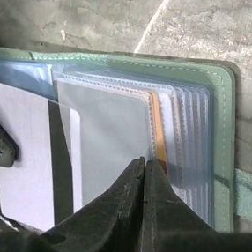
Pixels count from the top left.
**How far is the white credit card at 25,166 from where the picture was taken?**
0.205 m

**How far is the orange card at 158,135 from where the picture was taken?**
0.146 m

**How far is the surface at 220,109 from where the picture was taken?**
0.138 m

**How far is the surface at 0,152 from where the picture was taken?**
0.199 m

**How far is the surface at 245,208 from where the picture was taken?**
0.151 m

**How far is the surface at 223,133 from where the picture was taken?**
0.141 m

